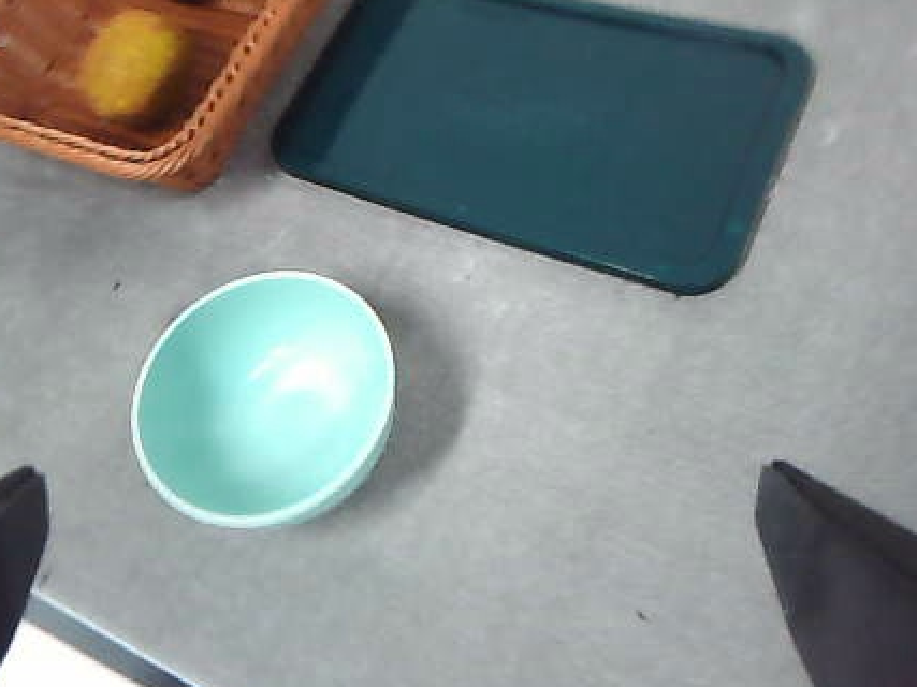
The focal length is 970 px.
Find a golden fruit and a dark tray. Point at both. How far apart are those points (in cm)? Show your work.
Golden fruit: at (132, 63), depth ≈ 53.5 cm
Dark tray: at (546, 123), depth ≈ 52.8 cm
Offset in the image plane ≈ 23.0 cm
Depth offset = 53.5 - 52.8 = 0.7 cm
Total distance = sqrt(offset in the image plane^2 + depth offset^2) = sqrt(23.0^2 + 0.7^2) = 23.0 cm
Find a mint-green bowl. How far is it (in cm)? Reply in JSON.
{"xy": [267, 398], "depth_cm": 48.0}
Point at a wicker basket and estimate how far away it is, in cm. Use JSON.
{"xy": [22, 52], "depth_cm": 59.9}
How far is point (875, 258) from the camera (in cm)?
45.3
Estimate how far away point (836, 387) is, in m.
0.427
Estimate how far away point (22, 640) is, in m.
0.448
